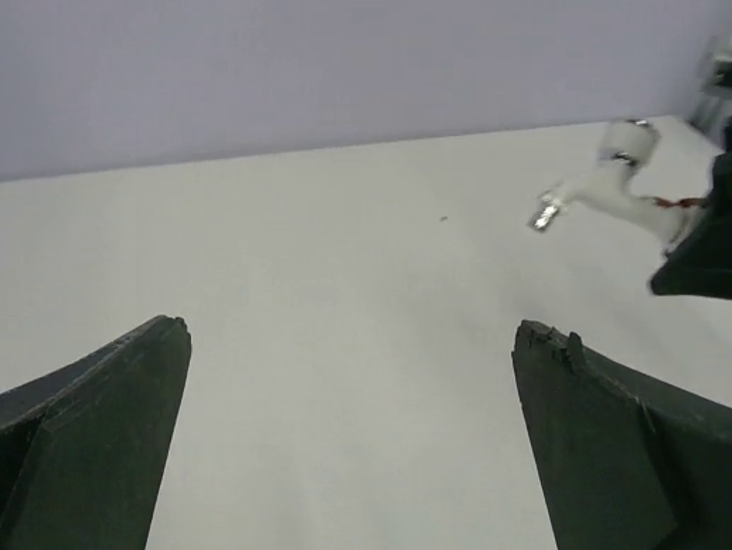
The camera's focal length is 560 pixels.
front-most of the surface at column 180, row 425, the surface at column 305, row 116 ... surface at column 180, row 425
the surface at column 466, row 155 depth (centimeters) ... 79.0
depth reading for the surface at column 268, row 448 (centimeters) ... 45.8
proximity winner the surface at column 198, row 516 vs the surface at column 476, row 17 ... surface at column 198, row 516
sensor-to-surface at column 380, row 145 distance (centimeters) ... 78.6
